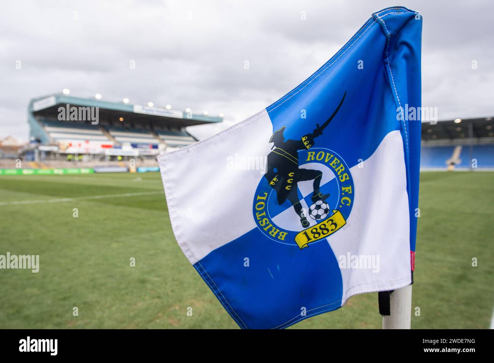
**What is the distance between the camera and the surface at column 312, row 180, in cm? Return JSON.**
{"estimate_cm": 53.1}

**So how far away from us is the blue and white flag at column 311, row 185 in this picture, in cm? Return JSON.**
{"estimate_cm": 53.1}

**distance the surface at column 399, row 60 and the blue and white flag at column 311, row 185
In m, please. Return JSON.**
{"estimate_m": 0.207}

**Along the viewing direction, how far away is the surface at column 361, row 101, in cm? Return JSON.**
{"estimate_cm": 53.2}

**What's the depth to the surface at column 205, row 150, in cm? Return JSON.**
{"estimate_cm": 54.6}

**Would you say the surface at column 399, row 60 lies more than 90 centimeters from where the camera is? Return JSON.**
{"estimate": false}

